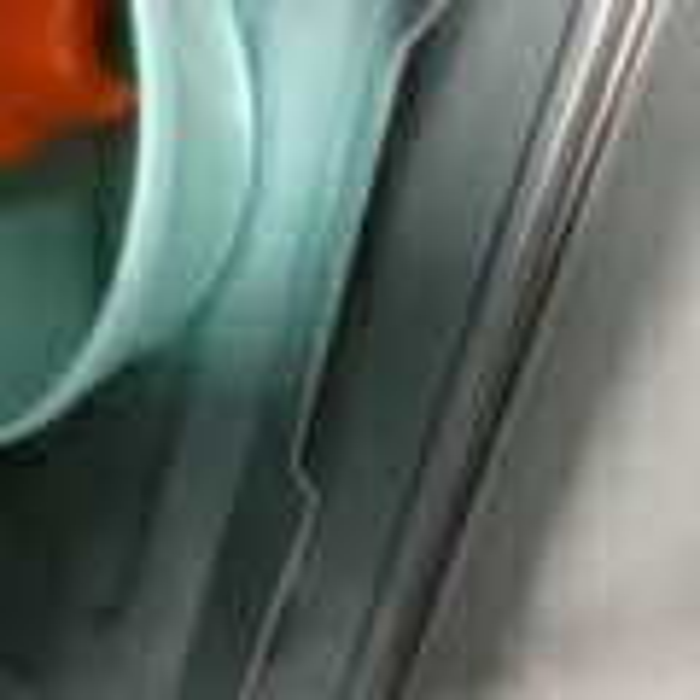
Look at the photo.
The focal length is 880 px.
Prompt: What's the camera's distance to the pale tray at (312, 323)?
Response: 17.8cm

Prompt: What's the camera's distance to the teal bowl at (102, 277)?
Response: 20.7cm

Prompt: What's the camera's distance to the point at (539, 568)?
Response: 25.8cm

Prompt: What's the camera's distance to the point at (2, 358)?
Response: 19.8cm

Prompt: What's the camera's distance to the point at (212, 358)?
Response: 20.0cm

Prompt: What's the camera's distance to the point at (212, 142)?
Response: 16.3cm

